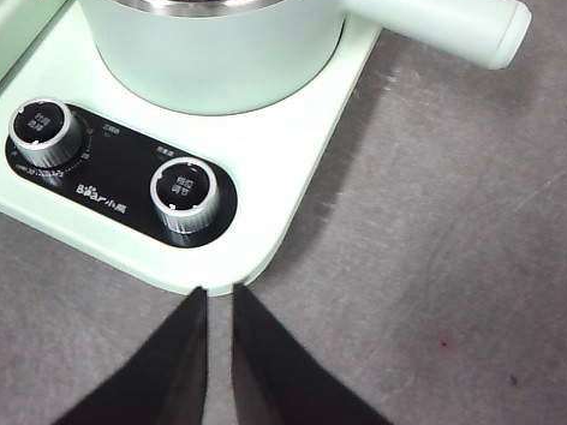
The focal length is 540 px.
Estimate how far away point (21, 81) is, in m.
0.321
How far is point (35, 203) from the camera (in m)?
0.284
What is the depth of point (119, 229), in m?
0.274
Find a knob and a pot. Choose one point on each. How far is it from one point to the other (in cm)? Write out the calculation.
Knob: pixel (46, 132), depth ~ 28.1 cm
Pot: pixel (216, 49), depth ~ 25.3 cm
Difference in the image plane ~ 9.6 cm
Depth difference = 28.1 - 25.3 = 2.8 cm
Total distance = sqrt(difference in the image plane**2 + depth difference**2) = sqrt(9.6**2 + 2.8**2) = 10.0 cm
